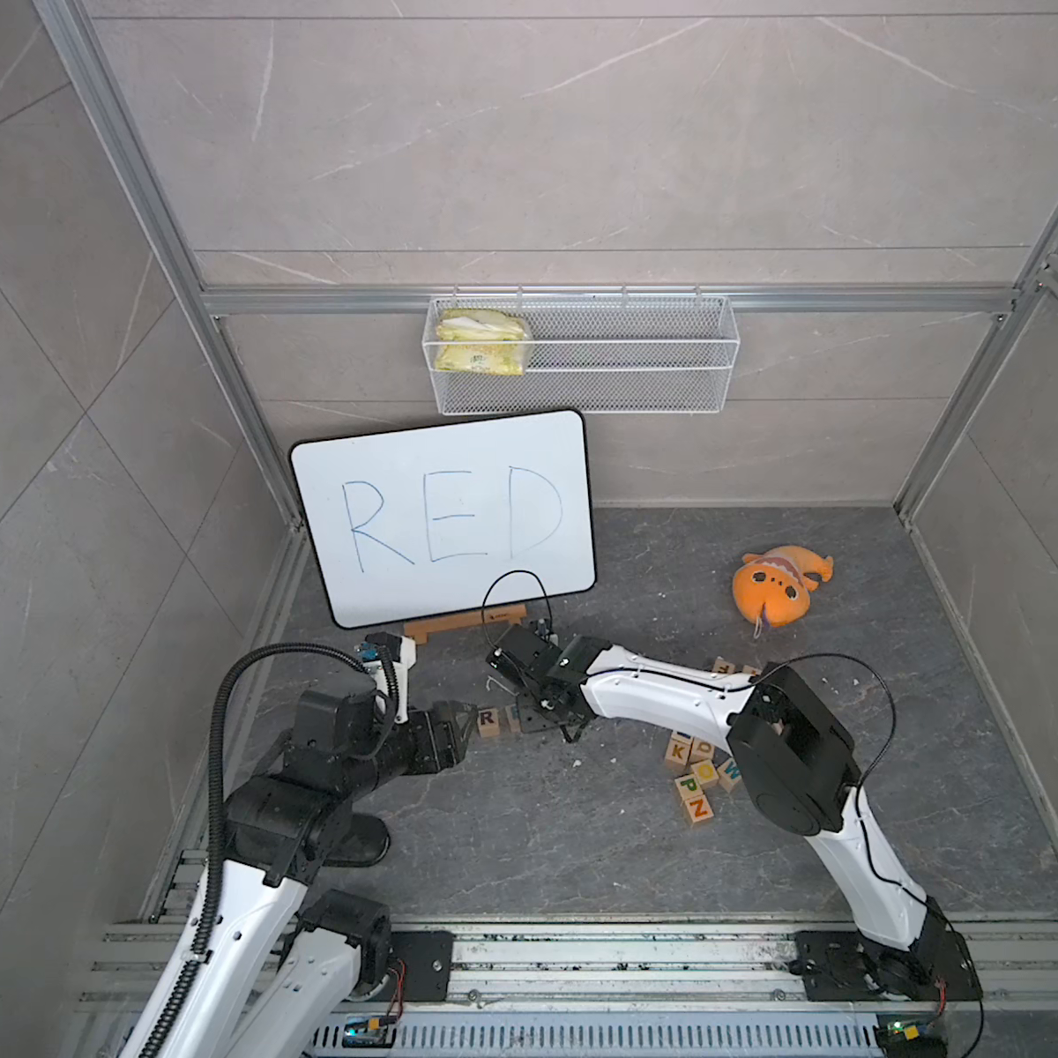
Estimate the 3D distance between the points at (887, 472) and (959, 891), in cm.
72.5
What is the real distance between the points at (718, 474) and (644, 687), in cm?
69.9
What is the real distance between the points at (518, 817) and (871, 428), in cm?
87.6
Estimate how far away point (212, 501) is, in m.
1.010
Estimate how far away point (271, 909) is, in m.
0.459
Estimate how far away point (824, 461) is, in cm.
119.2
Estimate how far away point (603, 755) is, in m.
0.924
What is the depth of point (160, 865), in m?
0.878
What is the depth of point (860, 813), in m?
0.582
